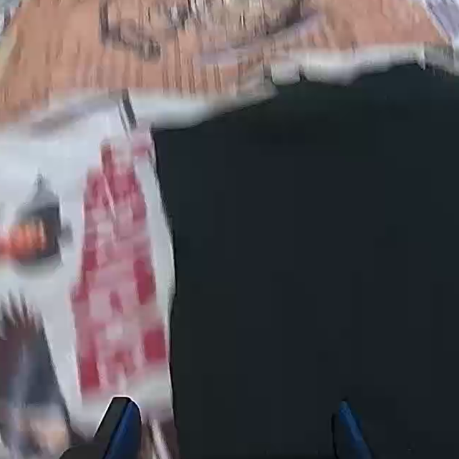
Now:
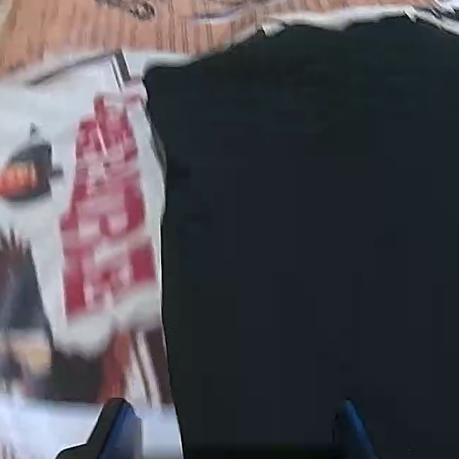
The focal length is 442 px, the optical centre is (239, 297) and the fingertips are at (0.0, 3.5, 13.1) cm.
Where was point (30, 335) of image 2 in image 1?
[47, 414]
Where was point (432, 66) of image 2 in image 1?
[441, 108]
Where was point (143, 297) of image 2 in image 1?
[155, 380]
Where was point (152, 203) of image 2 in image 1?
[162, 274]
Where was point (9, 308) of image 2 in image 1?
[25, 385]
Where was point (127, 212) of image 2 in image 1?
[138, 285]
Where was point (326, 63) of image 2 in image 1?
[334, 111]
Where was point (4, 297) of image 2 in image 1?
[19, 373]
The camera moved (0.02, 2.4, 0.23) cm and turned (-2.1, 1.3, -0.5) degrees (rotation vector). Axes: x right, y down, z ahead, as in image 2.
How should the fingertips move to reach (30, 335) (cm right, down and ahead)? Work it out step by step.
In image 1: (47, 414)
Lens distortion: too large to triangulate
Depth ≈ 15.2 cm
Right of the camera ≈ -7.8 cm
Down from the camera ≈ 1.4 cm
From the fingertips = (right, down, depth) - fingertips = (-7.8, 1.4, 15.2) - (0.0, 3.5, 13.1) = (-7.8, -2.1, 2.1) cm
Would closing now pinch that exact spot? no
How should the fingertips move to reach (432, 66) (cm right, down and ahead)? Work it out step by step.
In image 1: (441, 108)
Lens distortion: too large to triangulate
Depth ≈ 19.1 cm
Right of the camera ≈ 10.1 cm
Down from the camera ≈ -12.0 cm
From the fingertips = (right, down, depth) - fingertips = (10.1, -12.0, 19.1) - (0.0, 3.5, 13.1) = (10.1, -15.5, 6.0) cm
Would closing now pinch that exact spot? no
